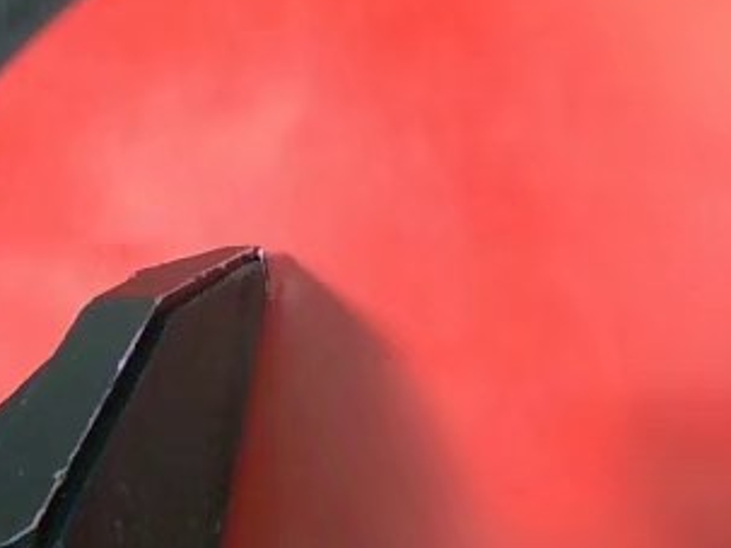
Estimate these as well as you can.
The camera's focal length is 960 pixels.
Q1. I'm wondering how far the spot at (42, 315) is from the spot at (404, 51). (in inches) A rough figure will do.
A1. about 2 inches

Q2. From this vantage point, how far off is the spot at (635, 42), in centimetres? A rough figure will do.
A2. about 12 centimetres

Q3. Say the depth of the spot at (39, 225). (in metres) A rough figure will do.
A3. about 0.10 metres

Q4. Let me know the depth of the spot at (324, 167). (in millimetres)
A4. about 111 millimetres

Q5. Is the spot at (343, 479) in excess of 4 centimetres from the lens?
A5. yes

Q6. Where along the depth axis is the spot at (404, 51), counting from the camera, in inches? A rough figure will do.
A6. about 5 inches

